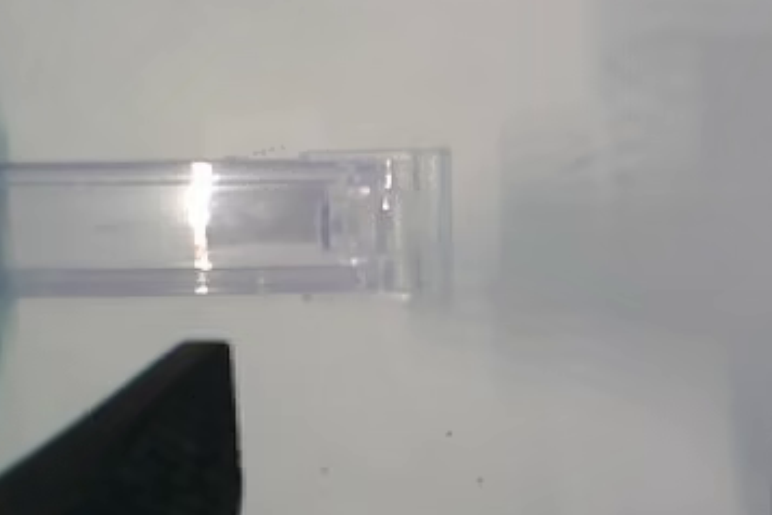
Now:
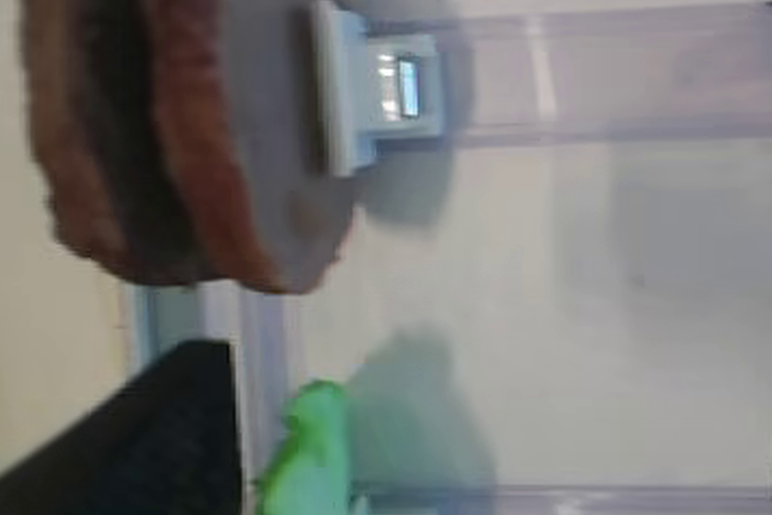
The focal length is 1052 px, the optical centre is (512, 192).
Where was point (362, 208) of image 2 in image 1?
out of view
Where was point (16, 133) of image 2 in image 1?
out of view
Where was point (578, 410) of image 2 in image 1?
[95, 84]
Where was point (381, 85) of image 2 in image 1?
out of view
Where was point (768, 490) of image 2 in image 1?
[285, 170]
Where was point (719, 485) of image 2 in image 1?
[236, 165]
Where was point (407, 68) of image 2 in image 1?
out of view
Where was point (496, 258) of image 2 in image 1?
out of view
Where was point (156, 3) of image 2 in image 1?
out of view
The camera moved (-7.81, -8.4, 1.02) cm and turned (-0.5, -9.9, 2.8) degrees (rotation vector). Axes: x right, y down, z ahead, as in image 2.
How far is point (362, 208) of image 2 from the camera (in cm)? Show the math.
In image 1: out of view, so can't triangulate
Depth ≈ 28.3 cm
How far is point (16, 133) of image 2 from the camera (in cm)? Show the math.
In image 1: out of view, so can't triangulate
Depth ≈ 29.2 cm
